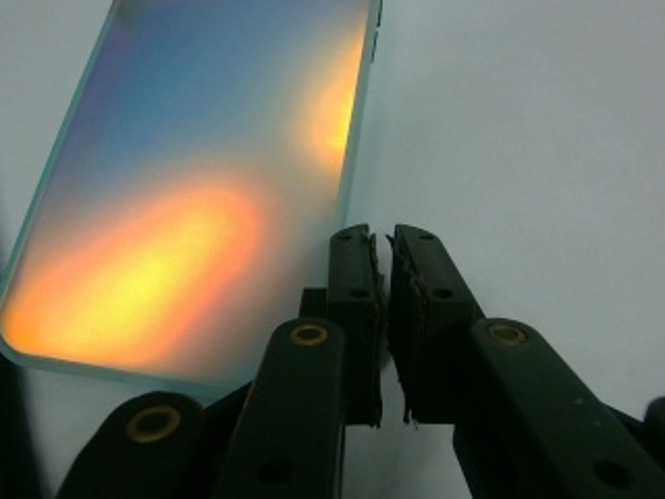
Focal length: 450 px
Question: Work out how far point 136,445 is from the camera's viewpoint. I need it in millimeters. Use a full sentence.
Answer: The z-distance from the camera to point 136,445 is 51 millimeters.

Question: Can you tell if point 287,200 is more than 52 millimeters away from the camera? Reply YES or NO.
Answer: YES

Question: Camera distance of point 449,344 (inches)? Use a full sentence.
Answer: The camera is separated from point 449,344 by 2.9 inches.

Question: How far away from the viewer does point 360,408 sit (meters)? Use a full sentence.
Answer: Relative to the camera, point 360,408 sits at a depth of 0.077 meters.

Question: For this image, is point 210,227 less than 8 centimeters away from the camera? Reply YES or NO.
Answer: NO

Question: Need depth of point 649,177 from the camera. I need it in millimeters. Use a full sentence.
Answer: Point 649,177 lies at roughly 123 millimeters from the camera.

